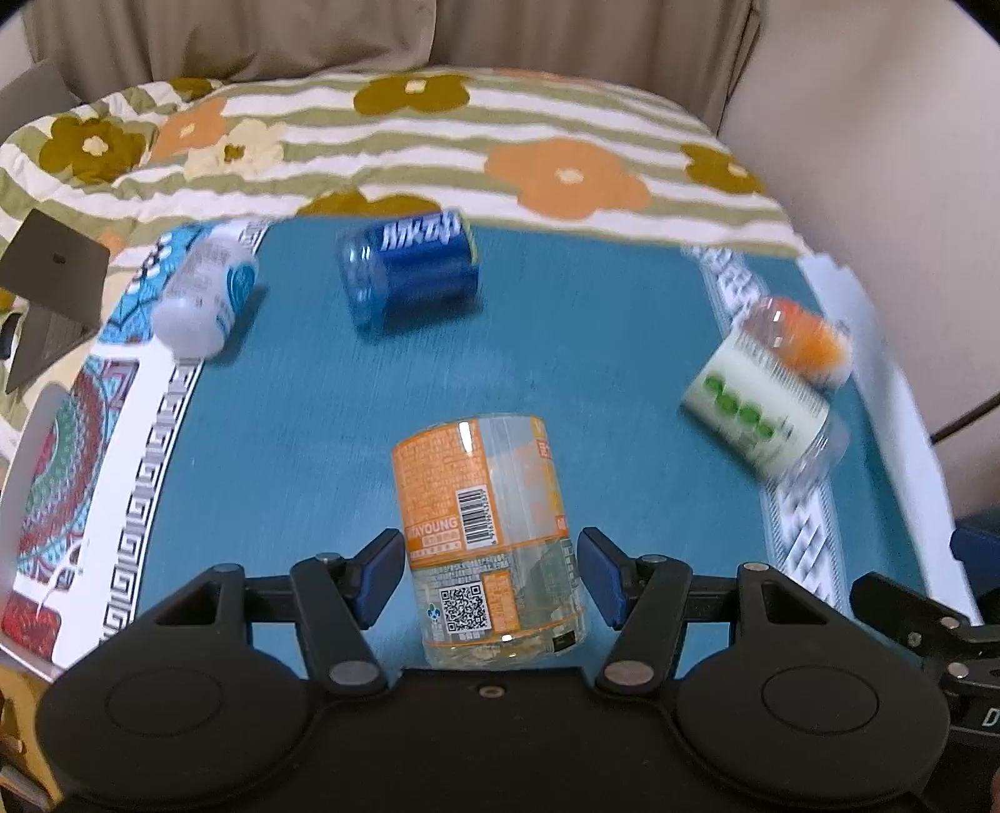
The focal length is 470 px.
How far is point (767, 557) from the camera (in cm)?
25.9
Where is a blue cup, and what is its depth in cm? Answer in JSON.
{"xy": [409, 271], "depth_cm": 27.5}
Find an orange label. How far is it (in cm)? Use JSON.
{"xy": [490, 537], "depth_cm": 13.2}
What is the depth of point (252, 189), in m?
0.69
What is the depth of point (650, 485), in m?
0.28
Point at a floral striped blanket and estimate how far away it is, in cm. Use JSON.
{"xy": [500, 138], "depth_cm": 77.6}
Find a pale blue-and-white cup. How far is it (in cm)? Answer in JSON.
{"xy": [207, 294], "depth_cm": 25.4}
